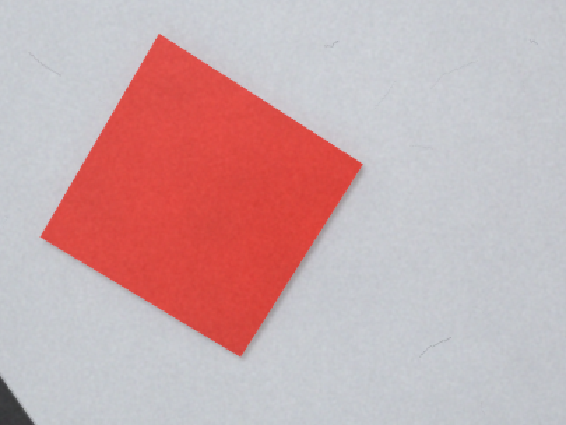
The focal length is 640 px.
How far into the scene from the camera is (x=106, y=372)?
0.220 meters

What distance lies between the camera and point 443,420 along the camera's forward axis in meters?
0.215

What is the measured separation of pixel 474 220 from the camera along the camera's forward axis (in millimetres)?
207

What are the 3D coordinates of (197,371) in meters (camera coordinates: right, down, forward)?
(-0.029, 0.054, 0.218)

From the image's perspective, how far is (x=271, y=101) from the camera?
0.681 feet

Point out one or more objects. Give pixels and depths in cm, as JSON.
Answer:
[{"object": "tile", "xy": [200, 196], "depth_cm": 21.0}]

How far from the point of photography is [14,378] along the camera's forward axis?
0.728 ft

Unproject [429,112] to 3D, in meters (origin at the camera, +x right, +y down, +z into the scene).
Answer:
(0.048, -0.032, 0.205)

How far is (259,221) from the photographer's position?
209mm

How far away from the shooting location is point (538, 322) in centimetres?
20.9

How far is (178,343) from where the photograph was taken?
217 millimetres
